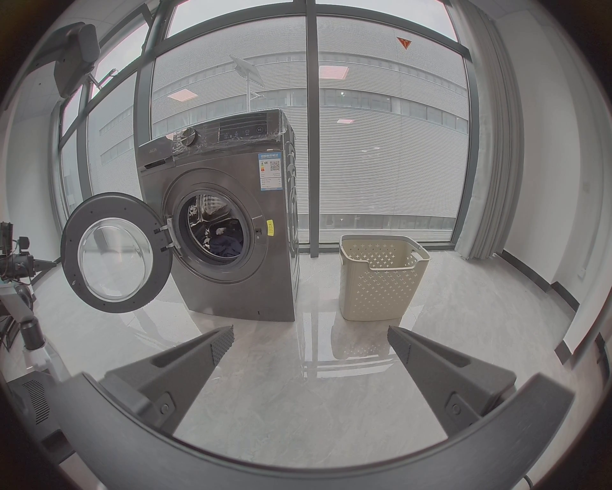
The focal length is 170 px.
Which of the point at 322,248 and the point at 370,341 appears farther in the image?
the point at 322,248

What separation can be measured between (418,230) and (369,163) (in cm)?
78.2

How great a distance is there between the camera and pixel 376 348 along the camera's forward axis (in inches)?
23.71

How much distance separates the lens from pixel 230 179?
0.47m

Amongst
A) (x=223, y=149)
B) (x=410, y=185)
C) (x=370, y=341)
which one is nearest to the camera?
(x=223, y=149)

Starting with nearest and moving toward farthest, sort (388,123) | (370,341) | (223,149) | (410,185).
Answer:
(223,149), (370,341), (388,123), (410,185)

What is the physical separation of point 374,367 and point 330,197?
3.522ft

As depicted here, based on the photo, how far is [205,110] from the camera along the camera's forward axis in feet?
3.00

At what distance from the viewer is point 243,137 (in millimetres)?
404

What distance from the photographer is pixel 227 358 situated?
0.56m

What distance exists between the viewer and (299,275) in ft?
3.49

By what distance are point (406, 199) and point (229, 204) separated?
1.30 meters

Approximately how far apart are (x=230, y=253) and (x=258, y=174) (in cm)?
41.1

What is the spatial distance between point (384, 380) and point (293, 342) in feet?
1.31

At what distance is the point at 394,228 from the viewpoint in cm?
133.3

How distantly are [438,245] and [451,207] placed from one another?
39.0cm

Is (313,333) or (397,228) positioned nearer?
(313,333)

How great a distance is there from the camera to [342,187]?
1.17m

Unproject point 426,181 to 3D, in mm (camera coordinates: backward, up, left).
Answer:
(-1135, 522, -984)

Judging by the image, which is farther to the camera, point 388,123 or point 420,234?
point 420,234

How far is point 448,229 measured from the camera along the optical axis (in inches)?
52.78

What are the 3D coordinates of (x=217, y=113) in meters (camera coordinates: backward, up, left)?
(-0.940, 0.975, 0.667)

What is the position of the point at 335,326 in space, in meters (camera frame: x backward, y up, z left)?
(-0.728, -0.383, -0.136)
